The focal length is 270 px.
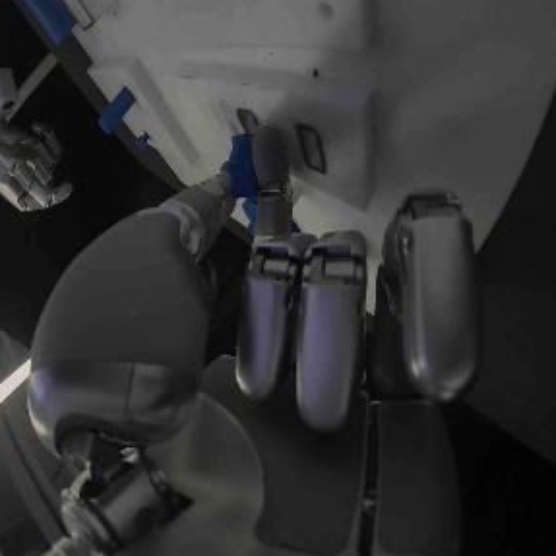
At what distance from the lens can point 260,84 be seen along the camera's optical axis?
94 millimetres

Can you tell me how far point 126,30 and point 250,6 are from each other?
133 millimetres

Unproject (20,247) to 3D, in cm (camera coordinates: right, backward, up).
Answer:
(-117.2, -83.3, 5.0)

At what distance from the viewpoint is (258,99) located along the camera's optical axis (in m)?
0.10

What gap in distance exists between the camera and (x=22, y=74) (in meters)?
0.63

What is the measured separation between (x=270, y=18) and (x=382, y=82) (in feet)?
0.13

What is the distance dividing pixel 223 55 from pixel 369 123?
73mm

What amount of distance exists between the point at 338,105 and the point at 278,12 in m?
0.03

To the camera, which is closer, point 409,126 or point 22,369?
point 409,126

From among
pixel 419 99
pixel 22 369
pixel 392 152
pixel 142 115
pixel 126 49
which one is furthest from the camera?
pixel 22 369

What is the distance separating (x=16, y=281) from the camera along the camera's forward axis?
860 mm

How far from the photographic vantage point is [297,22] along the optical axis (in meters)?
0.06

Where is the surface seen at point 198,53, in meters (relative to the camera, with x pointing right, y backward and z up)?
(-0.039, -0.110, 0.093)

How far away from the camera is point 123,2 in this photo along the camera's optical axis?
10.3 cm

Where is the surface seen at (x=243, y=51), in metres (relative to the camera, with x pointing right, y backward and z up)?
(-0.013, -0.094, 0.077)

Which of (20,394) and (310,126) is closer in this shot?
(310,126)

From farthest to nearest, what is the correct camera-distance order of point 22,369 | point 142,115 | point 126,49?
point 22,369, point 142,115, point 126,49

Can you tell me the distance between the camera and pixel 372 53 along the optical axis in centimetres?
6.4

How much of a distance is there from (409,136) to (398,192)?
1.09 inches

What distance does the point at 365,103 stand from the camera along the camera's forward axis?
0.245ft

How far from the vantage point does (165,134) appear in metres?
0.21

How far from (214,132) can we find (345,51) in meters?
0.12

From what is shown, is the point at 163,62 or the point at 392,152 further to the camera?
the point at 163,62
